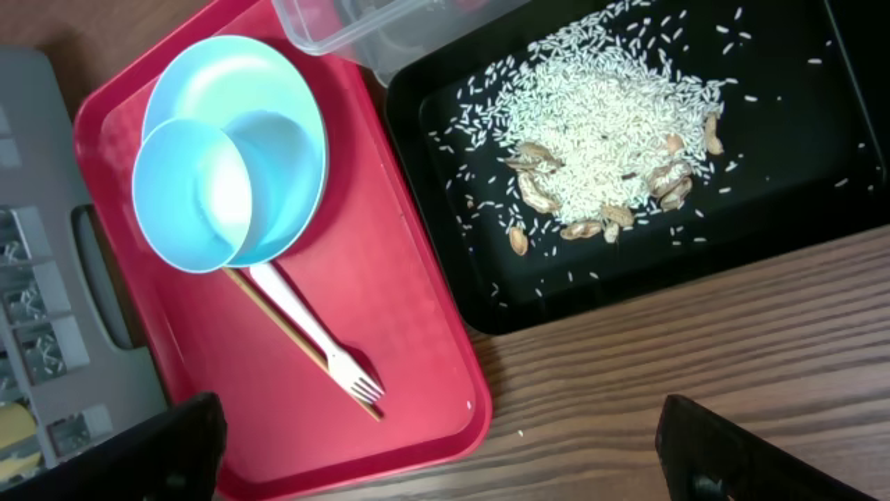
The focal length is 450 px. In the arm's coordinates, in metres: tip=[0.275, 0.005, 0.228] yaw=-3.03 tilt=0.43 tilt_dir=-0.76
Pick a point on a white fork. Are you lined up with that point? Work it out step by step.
White fork: at (351, 376)
Going straight down, the gripper lands at: (535, 265)
Gap right in the picture ≈ -0.145 m
Gap up in the picture ≈ -0.097 m
Picture right, in the arm's axes = (cos(yaw), sin(yaw)) = (cos(-3.03), sin(-3.03)) = (-0.994, -0.111)
Picture up, in the arm's axes = (-sin(yaw), cos(yaw)) = (0.111, -0.994)
Move = gap right × picture right + gap up × picture up = -0.145 × (-0.994, -0.111) + (-0.097) × (0.111, -0.994) = (0.133, 0.113) m
Goal = tip + move = (0.275, 0.005) + (0.133, 0.113) = (0.408, 0.118) m
Distance to move = √(0.133² + 0.113²) = 0.175 m
Lined up (within 0.02 m)? 0.175 ≥ 0.02, so no
